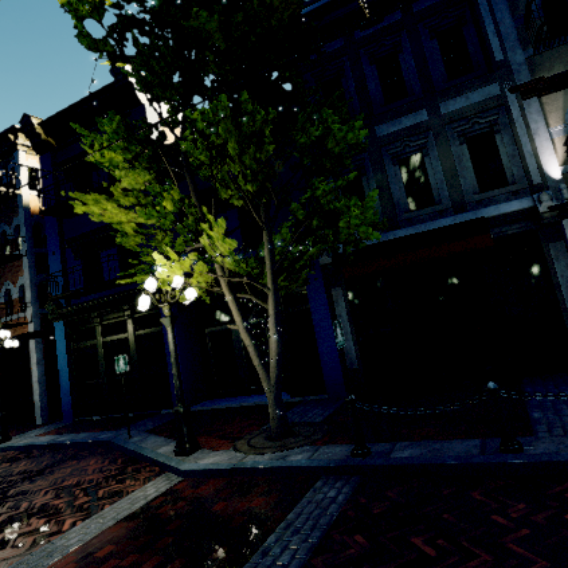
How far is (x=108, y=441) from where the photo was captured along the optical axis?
439 inches

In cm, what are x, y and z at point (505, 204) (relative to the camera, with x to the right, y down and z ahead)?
(487, -180, 944)

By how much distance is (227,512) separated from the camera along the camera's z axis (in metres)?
5.93

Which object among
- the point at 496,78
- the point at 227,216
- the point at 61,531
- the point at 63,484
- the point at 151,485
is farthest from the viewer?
the point at 227,216

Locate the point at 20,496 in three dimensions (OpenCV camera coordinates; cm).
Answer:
(-491, 388, 836)

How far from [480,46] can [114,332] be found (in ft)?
45.1

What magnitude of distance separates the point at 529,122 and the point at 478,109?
1116 mm

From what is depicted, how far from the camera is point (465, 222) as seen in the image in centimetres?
961

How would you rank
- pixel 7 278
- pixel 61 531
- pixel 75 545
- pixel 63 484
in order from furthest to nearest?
pixel 7 278, pixel 63 484, pixel 61 531, pixel 75 545

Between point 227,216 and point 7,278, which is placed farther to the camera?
point 7,278

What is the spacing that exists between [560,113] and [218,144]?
24.8 feet

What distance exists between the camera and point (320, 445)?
762cm

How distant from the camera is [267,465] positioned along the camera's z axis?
22.9 feet

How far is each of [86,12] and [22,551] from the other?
800cm

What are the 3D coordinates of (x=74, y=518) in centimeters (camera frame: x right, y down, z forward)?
(-312, 343, 672)

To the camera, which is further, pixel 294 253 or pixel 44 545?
pixel 294 253

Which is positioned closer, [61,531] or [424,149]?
[61,531]

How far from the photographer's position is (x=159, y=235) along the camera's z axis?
30.7 ft

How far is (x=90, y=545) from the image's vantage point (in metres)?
5.70

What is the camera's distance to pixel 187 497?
6.70 m

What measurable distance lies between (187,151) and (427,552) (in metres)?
6.59

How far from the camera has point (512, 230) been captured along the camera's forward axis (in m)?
9.47

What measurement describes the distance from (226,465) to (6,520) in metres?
3.59
